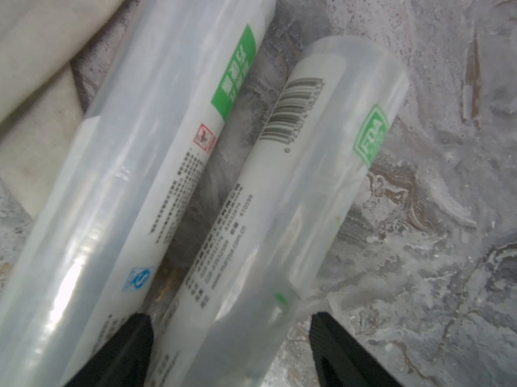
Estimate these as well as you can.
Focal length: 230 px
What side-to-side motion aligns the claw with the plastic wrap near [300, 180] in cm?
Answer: 2.4 right
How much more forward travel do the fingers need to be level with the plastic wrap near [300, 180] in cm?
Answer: 1.4
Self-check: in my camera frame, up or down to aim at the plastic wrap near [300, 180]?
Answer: up
